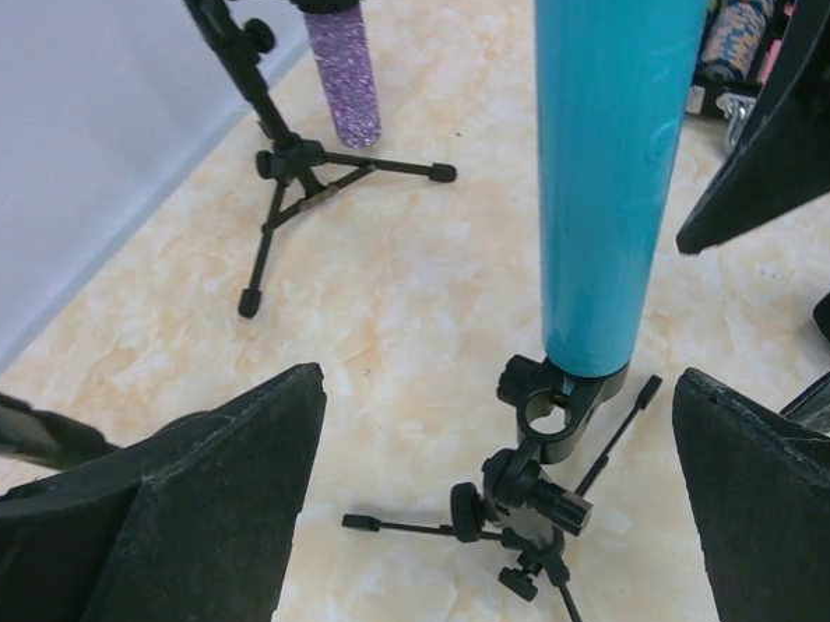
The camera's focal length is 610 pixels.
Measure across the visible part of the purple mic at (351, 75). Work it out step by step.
Actual span ≈ 3.7 cm
Edges: (322, 83), (372, 71)
Span in pixels = √((372 - 322)² + (83 - 71)²) = 51 px
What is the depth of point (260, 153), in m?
0.45
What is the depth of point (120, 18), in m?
0.47
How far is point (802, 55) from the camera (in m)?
0.19
